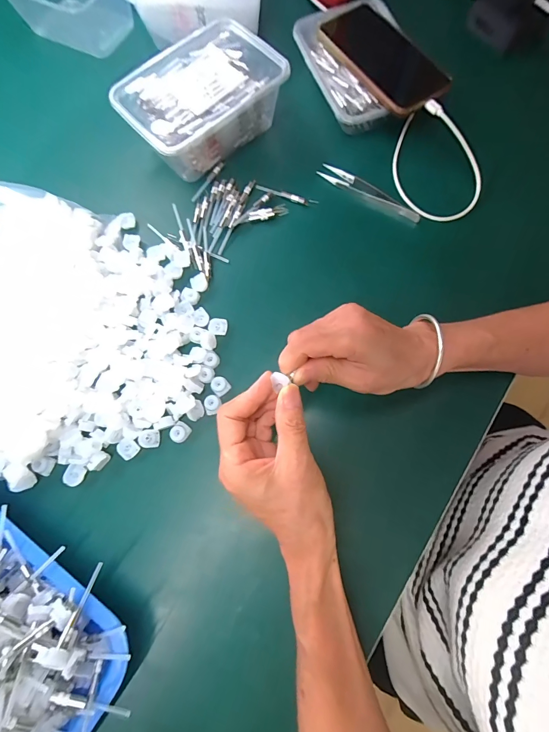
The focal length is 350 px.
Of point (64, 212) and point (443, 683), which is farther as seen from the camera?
point (64, 212)

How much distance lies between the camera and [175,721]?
27.6cm

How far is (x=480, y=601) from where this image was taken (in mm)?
228

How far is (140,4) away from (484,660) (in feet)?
2.323

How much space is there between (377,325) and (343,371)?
0.139 ft

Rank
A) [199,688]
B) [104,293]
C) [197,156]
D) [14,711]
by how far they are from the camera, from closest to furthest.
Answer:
[14,711] < [199,688] < [104,293] < [197,156]

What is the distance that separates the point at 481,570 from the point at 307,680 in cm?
14.0

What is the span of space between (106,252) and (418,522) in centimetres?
40.9

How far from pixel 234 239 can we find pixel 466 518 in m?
0.360

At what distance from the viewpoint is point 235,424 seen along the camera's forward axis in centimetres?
24.3

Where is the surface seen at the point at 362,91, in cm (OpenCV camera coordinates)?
(10.1, -31.7, 40.4)

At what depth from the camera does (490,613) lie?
21.9cm

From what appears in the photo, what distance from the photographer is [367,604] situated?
0.909 ft

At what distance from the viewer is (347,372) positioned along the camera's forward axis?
0.865 feet

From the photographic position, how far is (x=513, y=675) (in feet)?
0.629

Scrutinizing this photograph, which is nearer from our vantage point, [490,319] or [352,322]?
[352,322]

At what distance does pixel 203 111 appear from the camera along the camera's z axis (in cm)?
36.8

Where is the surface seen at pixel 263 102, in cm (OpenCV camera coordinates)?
(-1.2, -29.0, 38.5)

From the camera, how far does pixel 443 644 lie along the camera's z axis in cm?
31.0

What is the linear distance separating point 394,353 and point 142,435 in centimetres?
23.4

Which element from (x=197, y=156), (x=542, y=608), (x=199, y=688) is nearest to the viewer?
(x=542, y=608)

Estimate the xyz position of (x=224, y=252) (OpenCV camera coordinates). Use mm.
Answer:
(-54, -125, 383)
